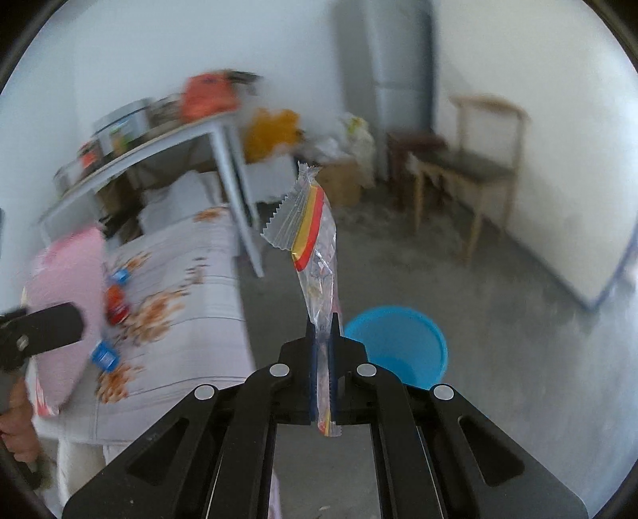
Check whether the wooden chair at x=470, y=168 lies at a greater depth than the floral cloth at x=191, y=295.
Yep.

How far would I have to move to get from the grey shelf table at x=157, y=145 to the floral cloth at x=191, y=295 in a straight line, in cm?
It comes to 67 cm.

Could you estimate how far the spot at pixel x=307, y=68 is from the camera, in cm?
161 cm, roughly.

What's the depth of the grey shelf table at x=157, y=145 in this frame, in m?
The camera is 0.64 m from the grey shelf table at x=157, y=145.

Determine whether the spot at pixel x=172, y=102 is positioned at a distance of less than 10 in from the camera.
Nope.

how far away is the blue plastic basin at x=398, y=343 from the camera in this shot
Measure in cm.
That's 66 cm.

